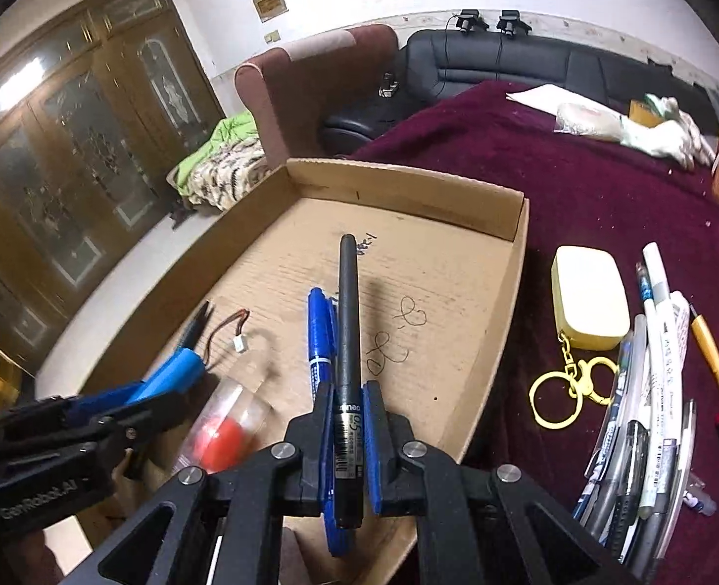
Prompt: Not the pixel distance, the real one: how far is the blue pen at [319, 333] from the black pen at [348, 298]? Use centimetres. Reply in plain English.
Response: The segment joining the blue pen at [319, 333] and the black pen at [348, 298] has a length of 2.7 centimeters.

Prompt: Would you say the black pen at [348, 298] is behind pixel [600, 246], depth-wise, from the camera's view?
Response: nope

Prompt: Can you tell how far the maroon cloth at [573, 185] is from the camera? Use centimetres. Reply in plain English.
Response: The camera depth at the maroon cloth at [573, 185] is 22.8 centimeters.

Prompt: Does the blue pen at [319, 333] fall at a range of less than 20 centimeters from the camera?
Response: yep

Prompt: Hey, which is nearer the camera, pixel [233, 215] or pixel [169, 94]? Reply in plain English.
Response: From the camera's viewpoint, the closer of pixel [233, 215] and pixel [169, 94] is pixel [233, 215].

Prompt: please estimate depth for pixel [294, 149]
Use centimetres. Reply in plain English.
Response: The estimated depth of pixel [294, 149] from the camera is 120.2 centimeters.

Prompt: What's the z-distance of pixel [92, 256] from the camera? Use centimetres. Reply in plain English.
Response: The camera depth at pixel [92, 256] is 195.3 centimeters.

